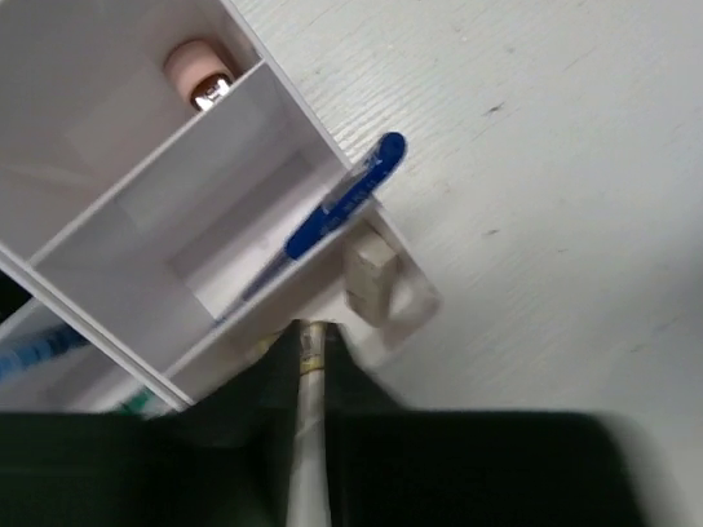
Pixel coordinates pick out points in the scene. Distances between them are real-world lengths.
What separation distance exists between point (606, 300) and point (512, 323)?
0.05 m

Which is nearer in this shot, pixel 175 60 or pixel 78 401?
pixel 175 60

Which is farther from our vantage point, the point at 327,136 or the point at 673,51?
the point at 673,51

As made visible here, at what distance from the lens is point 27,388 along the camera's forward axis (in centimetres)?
24.3

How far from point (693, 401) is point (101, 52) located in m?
0.31

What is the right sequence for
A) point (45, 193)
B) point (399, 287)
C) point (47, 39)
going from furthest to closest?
1. point (399, 287)
2. point (45, 193)
3. point (47, 39)

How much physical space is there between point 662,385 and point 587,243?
82 mm

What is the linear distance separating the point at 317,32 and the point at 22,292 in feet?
0.60

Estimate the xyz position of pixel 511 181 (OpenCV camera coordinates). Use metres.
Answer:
(0.080, -0.041, 0.259)

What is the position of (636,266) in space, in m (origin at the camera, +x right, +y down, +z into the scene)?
(0.143, 0.002, 0.259)

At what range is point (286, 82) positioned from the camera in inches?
5.87

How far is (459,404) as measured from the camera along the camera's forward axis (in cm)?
8.5

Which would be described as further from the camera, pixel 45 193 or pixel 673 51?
pixel 673 51

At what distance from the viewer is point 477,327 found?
25.9 centimetres

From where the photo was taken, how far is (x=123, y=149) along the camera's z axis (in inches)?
8.81

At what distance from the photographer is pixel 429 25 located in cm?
25.8

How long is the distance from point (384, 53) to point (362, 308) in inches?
5.08

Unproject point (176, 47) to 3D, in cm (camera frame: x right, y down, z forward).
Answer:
(-6.7, -8.2, 19.1)

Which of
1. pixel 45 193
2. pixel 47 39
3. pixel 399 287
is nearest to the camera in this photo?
pixel 47 39

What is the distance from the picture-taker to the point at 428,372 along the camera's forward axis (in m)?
0.26

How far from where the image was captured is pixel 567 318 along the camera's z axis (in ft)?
0.85

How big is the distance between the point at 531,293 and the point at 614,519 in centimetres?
24.1

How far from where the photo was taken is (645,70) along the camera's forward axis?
10.16 inches
